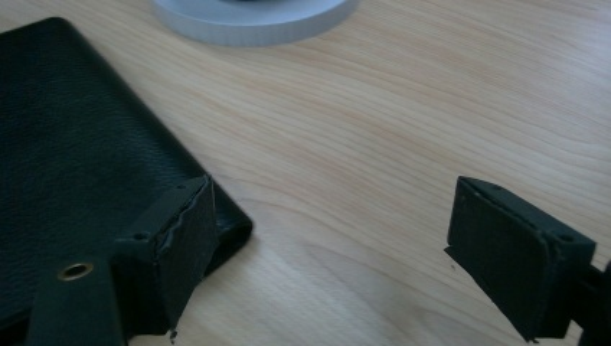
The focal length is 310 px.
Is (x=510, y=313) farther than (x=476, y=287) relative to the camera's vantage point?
No

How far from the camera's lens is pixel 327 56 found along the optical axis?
0.202 metres

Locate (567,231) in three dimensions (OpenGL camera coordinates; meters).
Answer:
(0.054, -0.012, -0.064)

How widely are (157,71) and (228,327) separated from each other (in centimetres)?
15.5

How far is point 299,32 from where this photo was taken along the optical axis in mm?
206

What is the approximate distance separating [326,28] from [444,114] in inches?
3.95

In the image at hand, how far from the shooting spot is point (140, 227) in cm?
6.5

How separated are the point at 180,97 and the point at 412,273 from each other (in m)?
0.151

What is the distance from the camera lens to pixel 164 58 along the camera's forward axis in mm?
198

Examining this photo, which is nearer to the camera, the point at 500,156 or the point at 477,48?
the point at 500,156

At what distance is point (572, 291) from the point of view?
0.064 meters

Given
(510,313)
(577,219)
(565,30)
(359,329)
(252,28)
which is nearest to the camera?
(510,313)

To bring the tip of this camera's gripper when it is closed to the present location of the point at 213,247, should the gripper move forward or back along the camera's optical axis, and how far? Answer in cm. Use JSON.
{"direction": "back", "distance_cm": 1.9}

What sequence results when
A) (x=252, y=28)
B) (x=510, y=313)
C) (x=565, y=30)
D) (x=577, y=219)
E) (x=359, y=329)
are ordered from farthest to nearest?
(x=565, y=30)
(x=252, y=28)
(x=577, y=219)
(x=359, y=329)
(x=510, y=313)

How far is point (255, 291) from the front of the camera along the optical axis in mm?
120

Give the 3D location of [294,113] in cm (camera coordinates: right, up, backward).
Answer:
(-0.6, 3.3, -17.4)

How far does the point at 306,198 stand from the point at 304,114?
0.052m

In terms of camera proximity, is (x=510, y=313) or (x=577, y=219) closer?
(x=510, y=313)

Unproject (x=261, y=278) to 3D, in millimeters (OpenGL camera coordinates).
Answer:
(-17, -42, -123)

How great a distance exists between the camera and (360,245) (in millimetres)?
132

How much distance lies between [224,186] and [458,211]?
0.100 metres

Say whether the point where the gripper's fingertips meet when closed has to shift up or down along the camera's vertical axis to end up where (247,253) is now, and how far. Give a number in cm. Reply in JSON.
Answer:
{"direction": "down", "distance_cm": 2.7}

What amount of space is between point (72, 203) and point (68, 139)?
3.6 cm

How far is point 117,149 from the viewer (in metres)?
0.137

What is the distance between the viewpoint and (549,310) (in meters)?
0.065

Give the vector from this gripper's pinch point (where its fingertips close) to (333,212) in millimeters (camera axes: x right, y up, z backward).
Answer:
(4, -11, -28)

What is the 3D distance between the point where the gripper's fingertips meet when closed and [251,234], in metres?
0.042
